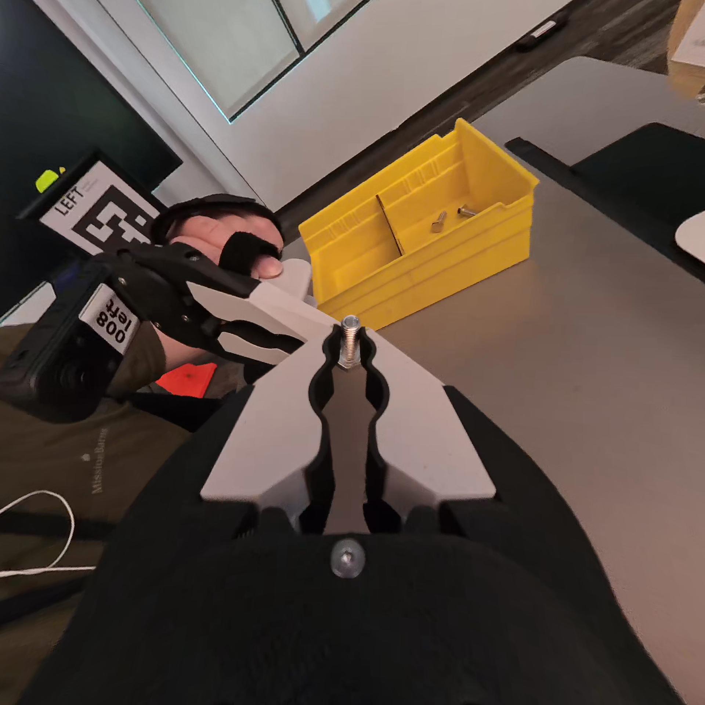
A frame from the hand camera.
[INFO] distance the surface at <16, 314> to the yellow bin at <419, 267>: 3351 mm
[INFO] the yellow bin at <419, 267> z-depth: 339 mm
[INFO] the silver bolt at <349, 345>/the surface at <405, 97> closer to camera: The silver bolt at <349, 345>
